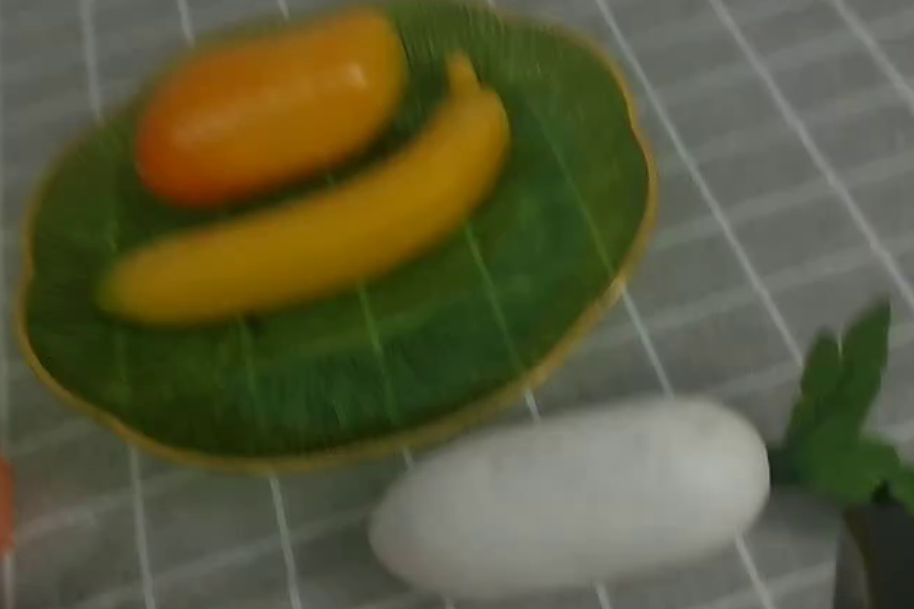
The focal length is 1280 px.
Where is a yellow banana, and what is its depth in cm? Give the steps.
Position in the image: (297, 251)
Edges: (158, 324), (504, 112)
Apparent size = √((504 − 158)² + (324 − 112)²) = 406 px
Real size ≈ 15.9 cm
Depth = focal length × real size / apparent size = 1280 × 15.9 / 406 = 50.1 cm
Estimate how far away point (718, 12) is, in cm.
57.3
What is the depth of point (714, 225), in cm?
49.9
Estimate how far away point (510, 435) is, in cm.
39.8
